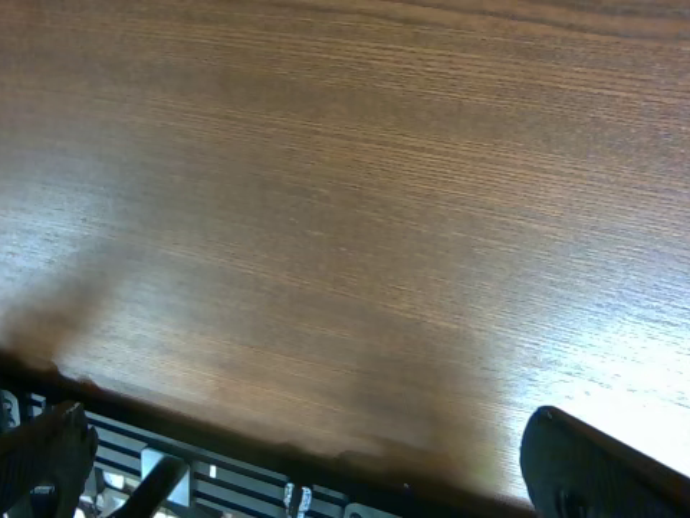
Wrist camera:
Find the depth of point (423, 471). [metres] 0.350 m
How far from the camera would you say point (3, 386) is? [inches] 15.5 in
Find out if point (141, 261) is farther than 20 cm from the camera Yes
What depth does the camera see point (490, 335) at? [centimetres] 30.9 cm
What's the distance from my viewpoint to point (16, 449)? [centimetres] 6.8 cm
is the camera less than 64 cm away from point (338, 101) Yes
